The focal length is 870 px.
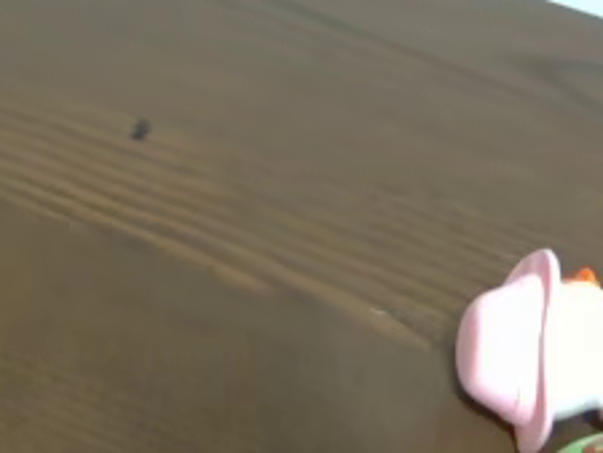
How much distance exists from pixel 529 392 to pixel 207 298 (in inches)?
4.91

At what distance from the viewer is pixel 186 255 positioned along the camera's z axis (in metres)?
0.346

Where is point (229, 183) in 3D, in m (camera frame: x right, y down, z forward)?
(-0.030, -0.018, 0.385)

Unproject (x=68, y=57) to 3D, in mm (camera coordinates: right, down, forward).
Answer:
(-113, -81, 447)

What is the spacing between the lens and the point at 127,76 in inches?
17.38

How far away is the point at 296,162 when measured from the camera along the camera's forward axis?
1.327 ft

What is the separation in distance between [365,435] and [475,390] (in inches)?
1.58

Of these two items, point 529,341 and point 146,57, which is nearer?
point 529,341

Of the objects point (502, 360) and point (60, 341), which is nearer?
point (502, 360)

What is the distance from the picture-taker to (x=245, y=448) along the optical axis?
0.911 feet

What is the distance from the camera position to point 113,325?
31.3 cm

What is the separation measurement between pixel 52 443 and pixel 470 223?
20.4cm

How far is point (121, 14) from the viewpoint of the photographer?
19.23 inches

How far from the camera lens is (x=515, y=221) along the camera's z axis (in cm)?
39.2

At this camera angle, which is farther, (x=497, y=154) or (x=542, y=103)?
(x=542, y=103)

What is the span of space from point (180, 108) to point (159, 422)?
18.7cm

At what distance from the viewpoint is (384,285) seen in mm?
348
